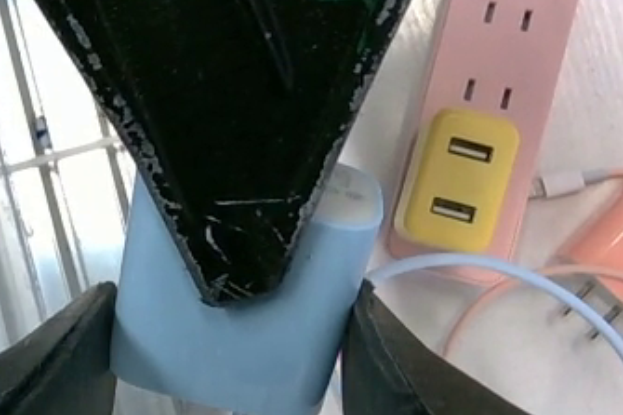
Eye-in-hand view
Input: Does the width of the yellow plug fall short of 0.06 m?
Output: Yes.
Input: For horizontal centring in the photo, must the yellow plug travel left or right?
Output: Left.
